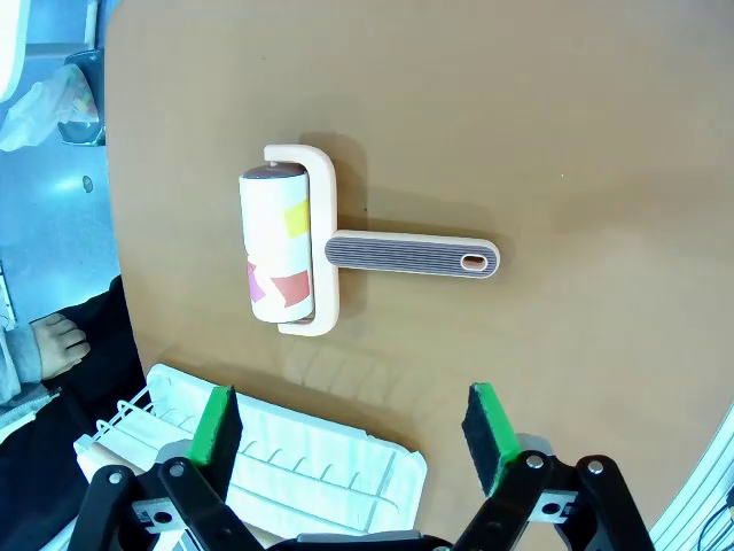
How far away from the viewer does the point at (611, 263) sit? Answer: 0.249 meters
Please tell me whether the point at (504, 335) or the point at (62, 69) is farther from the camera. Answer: The point at (62, 69)
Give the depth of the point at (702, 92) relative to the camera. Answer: 0.184 meters
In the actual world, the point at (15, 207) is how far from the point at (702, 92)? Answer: 2.605 meters
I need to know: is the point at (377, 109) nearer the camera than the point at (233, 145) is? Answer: Yep
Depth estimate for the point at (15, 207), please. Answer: 1.652 meters
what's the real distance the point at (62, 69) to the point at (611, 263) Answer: 1.154 meters
